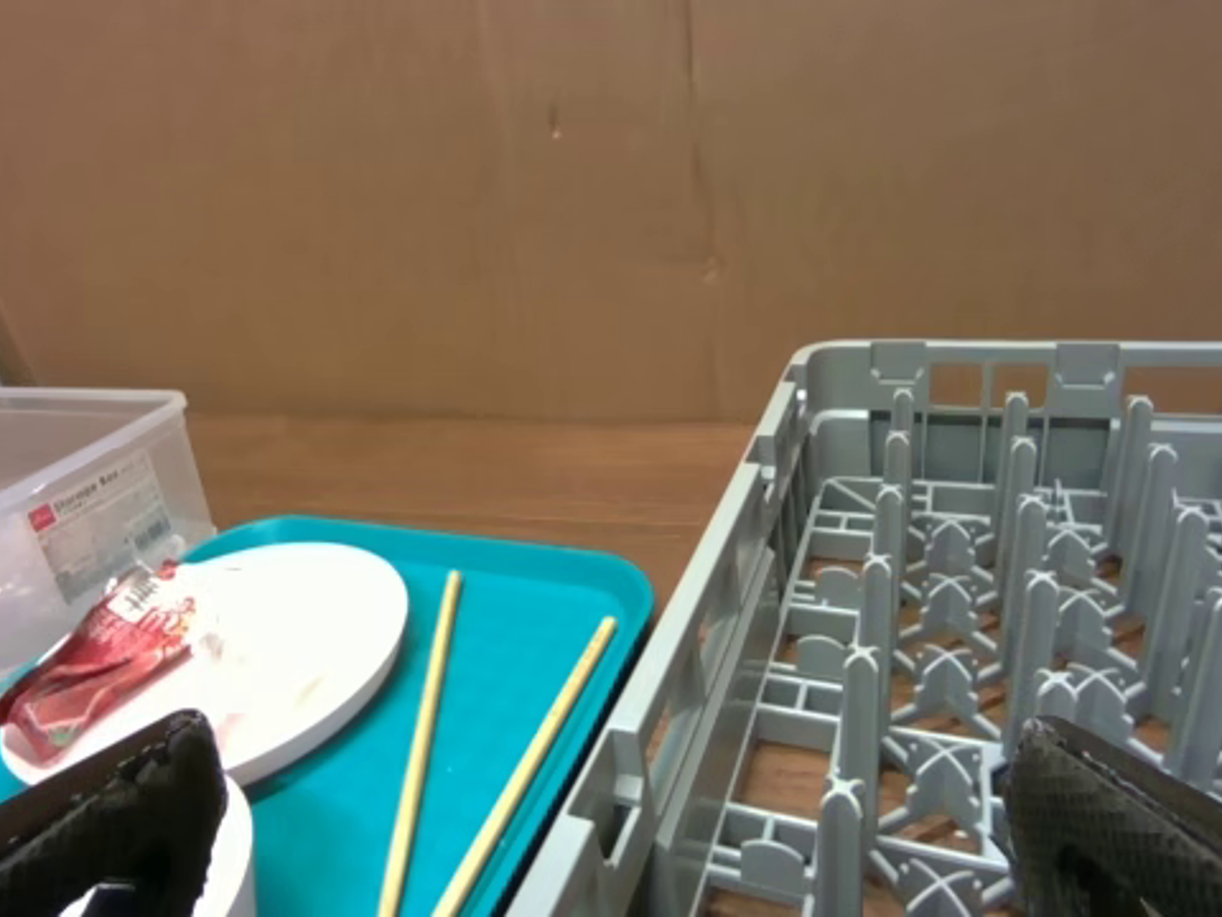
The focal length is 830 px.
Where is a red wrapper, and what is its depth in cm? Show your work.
Pixel: (123, 648)
Edge pixels: (29, 737), (180, 592)
Size in the image = sqrt((180 - 29)^2 + (737 - 592)^2) = 209 px
Real size ≈ 9.6 cm
Depth = focal length * real size / size in the image = 830 * 9.6 / 209 = 38.1 cm
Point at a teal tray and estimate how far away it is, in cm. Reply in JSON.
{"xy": [543, 589], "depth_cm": 45.3}
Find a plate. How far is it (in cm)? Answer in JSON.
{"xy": [304, 602], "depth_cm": 45.5}
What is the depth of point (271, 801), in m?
0.34
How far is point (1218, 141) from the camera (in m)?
0.46
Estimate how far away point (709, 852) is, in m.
0.28
